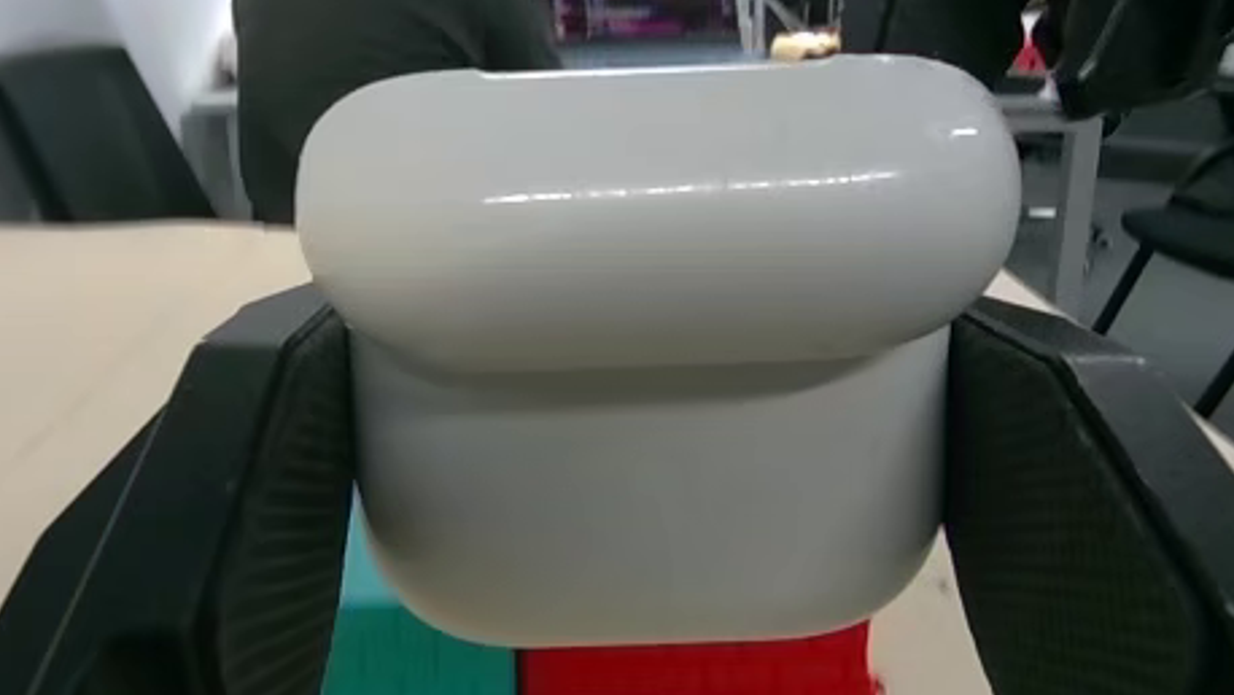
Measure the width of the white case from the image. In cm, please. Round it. Best guess: 5 cm.
